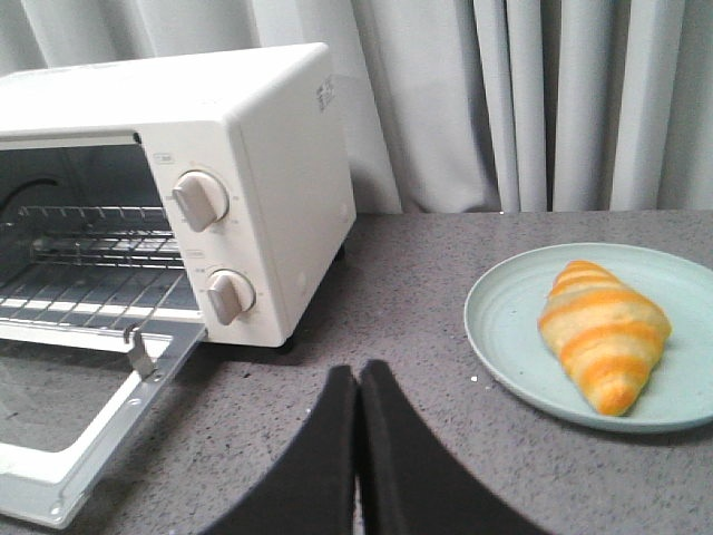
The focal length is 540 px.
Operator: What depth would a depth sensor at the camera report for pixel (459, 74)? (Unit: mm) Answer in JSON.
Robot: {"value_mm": 561}
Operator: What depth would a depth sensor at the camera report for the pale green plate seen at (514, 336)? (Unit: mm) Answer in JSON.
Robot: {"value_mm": 420}
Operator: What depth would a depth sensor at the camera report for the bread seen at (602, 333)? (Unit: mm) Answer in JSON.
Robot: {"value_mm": 353}
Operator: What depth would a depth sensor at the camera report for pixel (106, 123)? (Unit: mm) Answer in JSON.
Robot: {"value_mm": 353}
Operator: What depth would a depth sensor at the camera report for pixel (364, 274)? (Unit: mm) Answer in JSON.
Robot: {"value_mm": 535}
